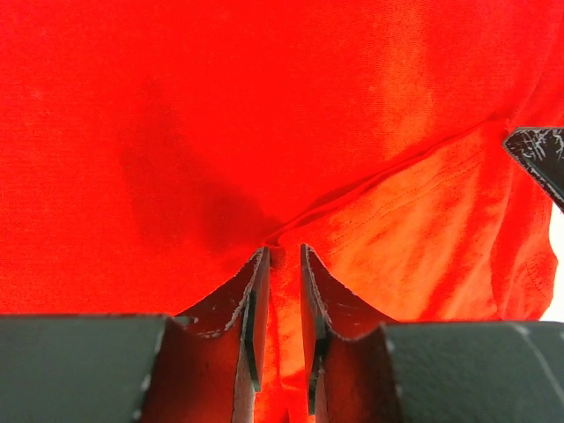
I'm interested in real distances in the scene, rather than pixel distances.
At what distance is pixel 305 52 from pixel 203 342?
127 mm

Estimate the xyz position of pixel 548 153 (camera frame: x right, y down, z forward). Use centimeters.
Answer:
(12.9, -2.9, 16.8)

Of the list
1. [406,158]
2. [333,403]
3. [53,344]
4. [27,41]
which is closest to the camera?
[53,344]

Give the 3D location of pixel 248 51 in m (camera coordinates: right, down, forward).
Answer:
(-0.014, -0.060, 0.129)

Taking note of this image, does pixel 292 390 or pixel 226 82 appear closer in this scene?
pixel 226 82

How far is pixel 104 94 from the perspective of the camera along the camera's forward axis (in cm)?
11.2

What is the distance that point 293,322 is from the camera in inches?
6.76

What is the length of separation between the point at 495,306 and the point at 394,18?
0.22m

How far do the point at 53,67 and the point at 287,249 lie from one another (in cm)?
10.9

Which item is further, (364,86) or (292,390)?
(292,390)

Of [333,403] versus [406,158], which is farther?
[406,158]

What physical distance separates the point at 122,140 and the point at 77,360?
0.10 meters

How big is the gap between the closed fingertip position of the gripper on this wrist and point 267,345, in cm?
5.4

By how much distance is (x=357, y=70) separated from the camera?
152 millimetres

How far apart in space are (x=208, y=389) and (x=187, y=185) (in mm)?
96

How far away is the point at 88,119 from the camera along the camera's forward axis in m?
0.11

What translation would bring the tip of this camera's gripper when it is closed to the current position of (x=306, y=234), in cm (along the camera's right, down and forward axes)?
(1.1, -0.8, 1.1)

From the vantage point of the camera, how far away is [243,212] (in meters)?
0.15

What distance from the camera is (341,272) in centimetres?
18.0

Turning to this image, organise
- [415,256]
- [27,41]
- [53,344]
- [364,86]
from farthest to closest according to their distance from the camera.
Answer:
[415,256] → [364,86] → [27,41] → [53,344]

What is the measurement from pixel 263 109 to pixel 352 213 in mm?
65

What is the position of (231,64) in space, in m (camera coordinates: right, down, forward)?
(-0.021, -0.055, 0.127)

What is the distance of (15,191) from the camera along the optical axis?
0.11 metres

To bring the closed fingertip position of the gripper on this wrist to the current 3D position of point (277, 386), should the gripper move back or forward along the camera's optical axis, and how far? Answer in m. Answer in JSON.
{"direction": "forward", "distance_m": 0.033}

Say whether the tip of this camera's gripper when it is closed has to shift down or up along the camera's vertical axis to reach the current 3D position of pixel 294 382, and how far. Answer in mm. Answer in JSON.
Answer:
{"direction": "down", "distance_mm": 72}

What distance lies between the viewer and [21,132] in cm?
10.5

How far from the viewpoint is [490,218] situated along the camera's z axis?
0.22 meters
